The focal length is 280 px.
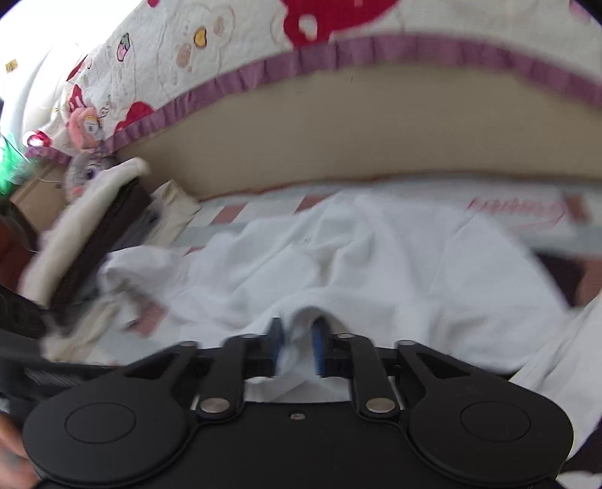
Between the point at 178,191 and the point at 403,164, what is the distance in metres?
0.51

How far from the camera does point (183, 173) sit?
2.055ft

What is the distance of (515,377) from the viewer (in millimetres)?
143

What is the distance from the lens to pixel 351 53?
0.31m

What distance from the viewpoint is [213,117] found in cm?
48.1

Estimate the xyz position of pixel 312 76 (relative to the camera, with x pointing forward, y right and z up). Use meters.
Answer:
(0.359, 0.020, 0.280)

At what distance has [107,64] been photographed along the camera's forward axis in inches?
18.74

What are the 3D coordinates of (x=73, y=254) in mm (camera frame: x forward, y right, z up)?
(397, -423, 10)

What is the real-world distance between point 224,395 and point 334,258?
215mm

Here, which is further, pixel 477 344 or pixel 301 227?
pixel 301 227

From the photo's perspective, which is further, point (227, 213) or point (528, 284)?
point (227, 213)

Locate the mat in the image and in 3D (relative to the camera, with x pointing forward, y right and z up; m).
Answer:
(516, 207), at (0.280, 0.284, 0.069)

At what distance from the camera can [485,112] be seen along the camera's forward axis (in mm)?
287

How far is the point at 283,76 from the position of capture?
0.37m

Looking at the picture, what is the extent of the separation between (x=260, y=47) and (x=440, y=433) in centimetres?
48.2

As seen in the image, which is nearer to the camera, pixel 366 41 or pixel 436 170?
pixel 366 41

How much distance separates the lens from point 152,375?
0.07 metres

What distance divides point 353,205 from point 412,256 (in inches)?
3.74

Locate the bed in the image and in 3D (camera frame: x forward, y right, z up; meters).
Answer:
(339,143), at (0.432, 0.066, 0.193)
